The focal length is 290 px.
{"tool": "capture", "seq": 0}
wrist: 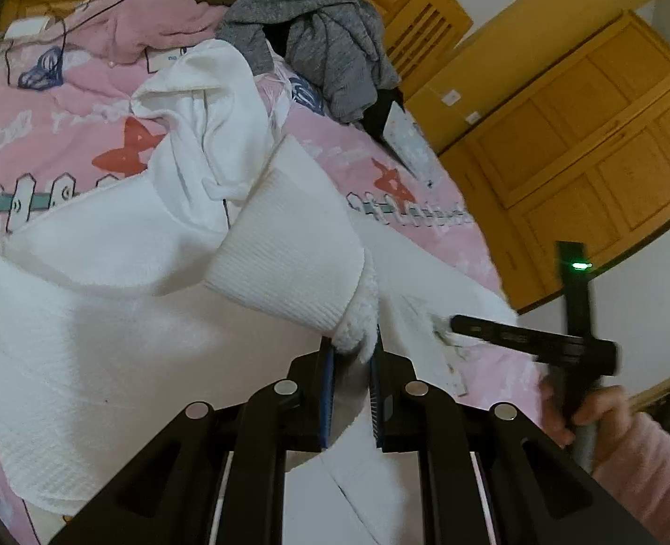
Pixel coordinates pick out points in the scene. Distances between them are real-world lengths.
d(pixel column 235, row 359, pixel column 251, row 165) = 28.0 cm.
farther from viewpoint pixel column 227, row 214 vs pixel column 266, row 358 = Pixel column 227, row 214.
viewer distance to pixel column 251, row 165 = 40.5 cm.
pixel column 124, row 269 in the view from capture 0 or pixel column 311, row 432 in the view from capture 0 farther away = Pixel column 124, row 269 in the view from capture 0.
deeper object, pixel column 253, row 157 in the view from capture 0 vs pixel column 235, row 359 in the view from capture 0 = Pixel column 253, row 157 in the view from capture 0.
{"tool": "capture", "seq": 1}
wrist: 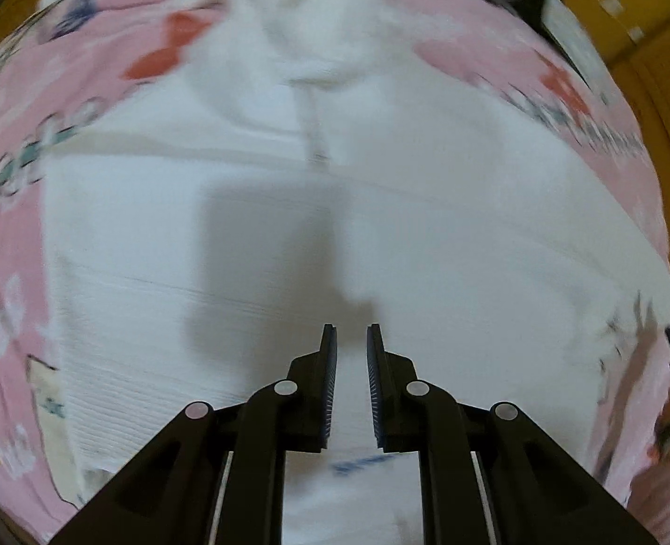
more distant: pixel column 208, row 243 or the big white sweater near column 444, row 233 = The big white sweater near column 444, row 233.
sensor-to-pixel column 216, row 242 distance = 16.8 cm.
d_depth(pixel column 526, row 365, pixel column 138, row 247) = 3.8 cm.
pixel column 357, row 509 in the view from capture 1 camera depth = 16.0 cm.
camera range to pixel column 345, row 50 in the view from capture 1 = 18.9 cm.
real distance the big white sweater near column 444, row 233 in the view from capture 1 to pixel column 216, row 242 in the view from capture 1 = 15.4 cm.
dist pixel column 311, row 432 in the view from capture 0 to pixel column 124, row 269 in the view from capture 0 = 28.7 cm.
